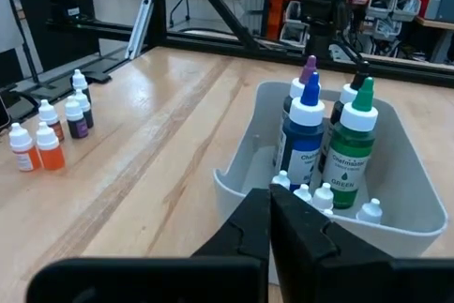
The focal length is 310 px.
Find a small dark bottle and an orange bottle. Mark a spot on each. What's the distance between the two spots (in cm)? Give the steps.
Small dark bottle: at (75, 118), depth: about 34.3 cm
Orange bottle: at (48, 144), depth: about 29.1 cm
Offset in the image plane: about 2.9 cm
Depth offset = 34.3 - 29.1 = 5.2 cm
Straight-line distance = sqrt(offset in the image plane^2 + depth offset^2) = sqrt(2.9^2 + 5.2^2) = 6.0 cm
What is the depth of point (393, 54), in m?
2.05
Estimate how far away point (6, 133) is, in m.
0.35
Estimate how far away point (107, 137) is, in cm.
36.2
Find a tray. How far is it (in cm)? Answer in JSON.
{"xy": [399, 183], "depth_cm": 24.3}
